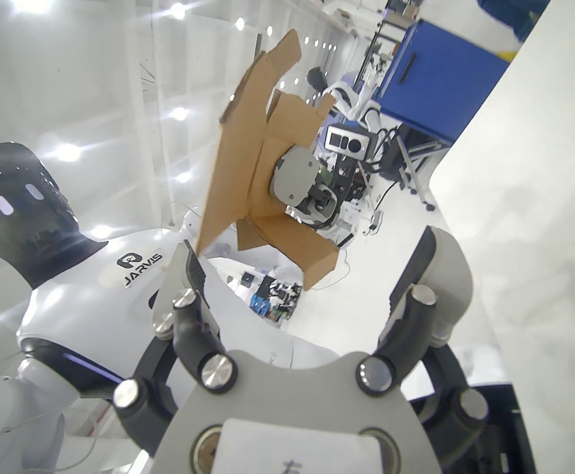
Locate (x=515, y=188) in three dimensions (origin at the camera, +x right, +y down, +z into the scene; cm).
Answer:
(35.2, -6.3, 33.0)

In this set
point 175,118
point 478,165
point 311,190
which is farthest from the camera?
point 175,118

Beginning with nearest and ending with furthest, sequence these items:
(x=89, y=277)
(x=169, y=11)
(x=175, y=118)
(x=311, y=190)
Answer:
1. (x=311, y=190)
2. (x=89, y=277)
3. (x=169, y=11)
4. (x=175, y=118)

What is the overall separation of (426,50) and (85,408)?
727.0cm

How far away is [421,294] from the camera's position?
3.01 inches

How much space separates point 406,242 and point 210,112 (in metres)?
4.81

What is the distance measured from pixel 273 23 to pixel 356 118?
4735 millimetres

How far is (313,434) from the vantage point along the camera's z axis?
44mm

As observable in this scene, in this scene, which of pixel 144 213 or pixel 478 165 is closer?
pixel 478 165

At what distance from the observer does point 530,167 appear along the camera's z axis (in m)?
0.32

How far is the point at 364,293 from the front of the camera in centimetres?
252.4

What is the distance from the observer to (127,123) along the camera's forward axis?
3558 millimetres

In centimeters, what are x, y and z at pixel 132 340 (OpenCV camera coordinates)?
(-22.7, 15.8, 29.1)

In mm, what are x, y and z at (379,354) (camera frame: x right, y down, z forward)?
(25, 37, 63)

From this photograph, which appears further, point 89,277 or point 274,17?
point 274,17

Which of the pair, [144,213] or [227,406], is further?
[144,213]

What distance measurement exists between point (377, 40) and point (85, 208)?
5750 mm

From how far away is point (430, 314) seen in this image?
71 millimetres

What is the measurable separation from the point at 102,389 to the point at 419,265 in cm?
45.1

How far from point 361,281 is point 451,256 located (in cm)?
285.8

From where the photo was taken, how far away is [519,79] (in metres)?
0.41

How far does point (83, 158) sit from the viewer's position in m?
3.22

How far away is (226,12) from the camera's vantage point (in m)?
3.88
